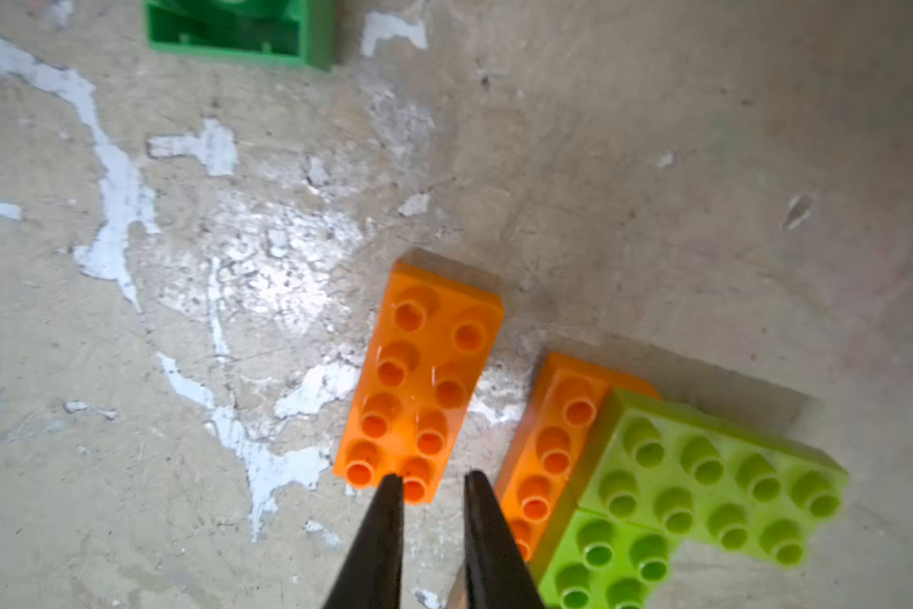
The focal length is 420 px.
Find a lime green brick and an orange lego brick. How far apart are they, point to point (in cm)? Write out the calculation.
Lime green brick: pixel (673, 470), depth ≈ 10.9 cm
Orange lego brick: pixel (438, 324), depth ≈ 10.6 cm
Offset across the image ≈ 7.1 cm
Depth offset = 10.9 - 10.6 = 0.3 cm
Straight-line distance = √(offset across the image² + depth offset²) = √(7.1² + 0.3²) = 7.1 cm
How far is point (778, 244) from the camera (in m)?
0.111
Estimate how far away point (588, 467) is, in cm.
11.3
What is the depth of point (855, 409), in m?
0.125
